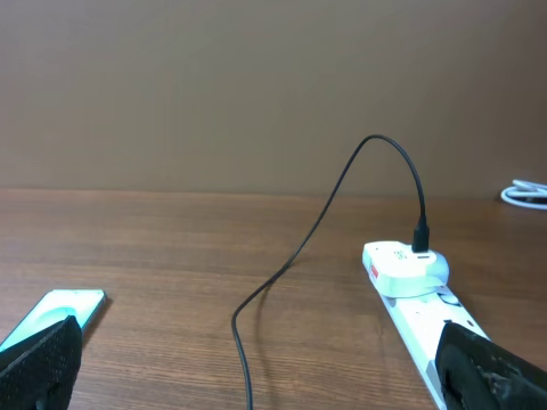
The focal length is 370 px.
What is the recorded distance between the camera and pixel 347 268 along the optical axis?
447 mm

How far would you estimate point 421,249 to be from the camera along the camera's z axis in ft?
1.201

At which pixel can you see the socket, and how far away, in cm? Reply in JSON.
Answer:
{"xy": [423, 298], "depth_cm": 35.3}

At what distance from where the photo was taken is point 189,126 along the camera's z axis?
61.5 centimetres

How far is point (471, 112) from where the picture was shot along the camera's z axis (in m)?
0.569

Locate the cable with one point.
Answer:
[292,262]

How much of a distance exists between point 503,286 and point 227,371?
31.1cm

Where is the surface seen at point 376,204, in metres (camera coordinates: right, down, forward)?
(0.166, -0.001, 0.606)

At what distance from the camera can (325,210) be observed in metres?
0.576

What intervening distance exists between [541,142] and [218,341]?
1.862ft

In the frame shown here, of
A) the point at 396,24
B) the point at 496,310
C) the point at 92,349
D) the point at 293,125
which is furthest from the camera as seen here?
the point at 293,125

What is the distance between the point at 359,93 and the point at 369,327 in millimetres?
360

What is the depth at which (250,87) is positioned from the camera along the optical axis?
1.900 feet

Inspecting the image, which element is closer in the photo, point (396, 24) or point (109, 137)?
point (396, 24)

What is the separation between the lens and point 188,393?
29.2cm

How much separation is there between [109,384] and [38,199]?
47.6cm

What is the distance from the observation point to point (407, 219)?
0.559 m

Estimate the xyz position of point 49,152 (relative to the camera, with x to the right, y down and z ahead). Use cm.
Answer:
(-41.0, -9.7, 65.7)

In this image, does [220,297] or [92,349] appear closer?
[92,349]
